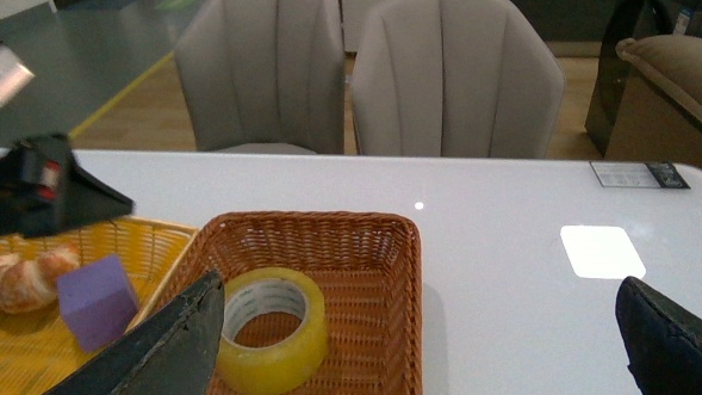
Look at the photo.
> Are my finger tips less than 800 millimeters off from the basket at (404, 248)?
yes
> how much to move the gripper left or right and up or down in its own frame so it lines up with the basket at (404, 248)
16 millimeters right / 250 millimeters down
